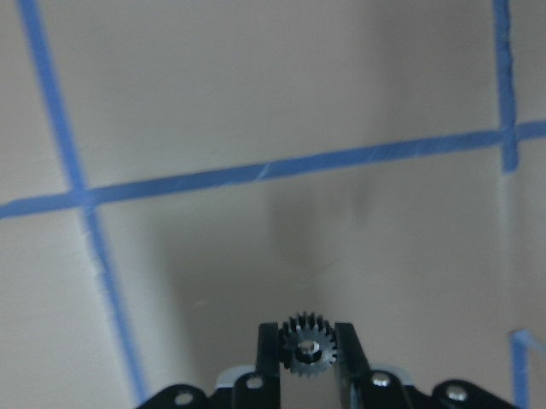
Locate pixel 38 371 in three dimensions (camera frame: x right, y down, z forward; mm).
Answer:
(-148, 104, 247)

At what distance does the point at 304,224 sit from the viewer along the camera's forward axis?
9.06 inches

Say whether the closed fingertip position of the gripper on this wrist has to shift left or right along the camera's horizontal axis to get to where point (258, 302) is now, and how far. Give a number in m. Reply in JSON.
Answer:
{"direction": "left", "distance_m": 0.022}

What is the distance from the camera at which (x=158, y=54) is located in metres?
0.211

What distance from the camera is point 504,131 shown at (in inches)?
8.71

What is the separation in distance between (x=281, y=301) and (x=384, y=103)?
5.08 inches

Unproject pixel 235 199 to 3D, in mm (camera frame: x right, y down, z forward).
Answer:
(-23, -4, 227)

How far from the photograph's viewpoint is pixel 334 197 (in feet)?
0.746

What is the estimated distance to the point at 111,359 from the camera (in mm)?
246

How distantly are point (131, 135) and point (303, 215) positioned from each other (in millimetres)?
106

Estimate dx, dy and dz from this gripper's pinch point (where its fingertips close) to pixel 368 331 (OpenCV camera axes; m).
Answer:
(0.045, 0.020, 0.084)

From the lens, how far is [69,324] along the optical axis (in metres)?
0.241

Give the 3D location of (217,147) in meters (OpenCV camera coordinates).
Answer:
(-0.032, -0.033, 0.221)

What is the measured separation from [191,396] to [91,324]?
0.539ft

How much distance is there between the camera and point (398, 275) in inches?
9.34

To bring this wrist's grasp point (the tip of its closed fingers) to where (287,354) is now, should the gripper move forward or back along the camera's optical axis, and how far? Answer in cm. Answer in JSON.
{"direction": "back", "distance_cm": 2.6}

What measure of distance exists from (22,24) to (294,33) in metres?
0.143

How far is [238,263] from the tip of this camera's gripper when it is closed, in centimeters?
8.5

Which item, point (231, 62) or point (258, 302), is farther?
point (258, 302)

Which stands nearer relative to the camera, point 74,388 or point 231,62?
point 231,62

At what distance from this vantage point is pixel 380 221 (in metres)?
0.231

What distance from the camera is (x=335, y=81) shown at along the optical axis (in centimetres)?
21.5

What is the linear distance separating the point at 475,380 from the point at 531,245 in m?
0.093

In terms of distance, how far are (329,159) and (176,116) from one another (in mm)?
88
